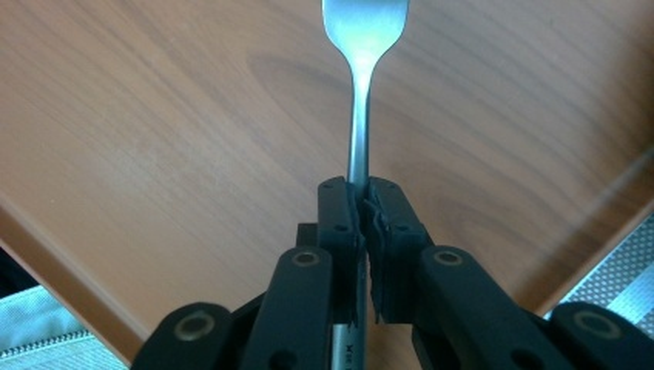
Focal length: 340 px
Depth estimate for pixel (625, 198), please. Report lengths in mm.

122

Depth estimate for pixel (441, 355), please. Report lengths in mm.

65

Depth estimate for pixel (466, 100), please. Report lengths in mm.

130

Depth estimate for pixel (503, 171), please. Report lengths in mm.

129

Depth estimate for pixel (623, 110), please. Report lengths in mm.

120

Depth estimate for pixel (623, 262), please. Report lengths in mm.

125

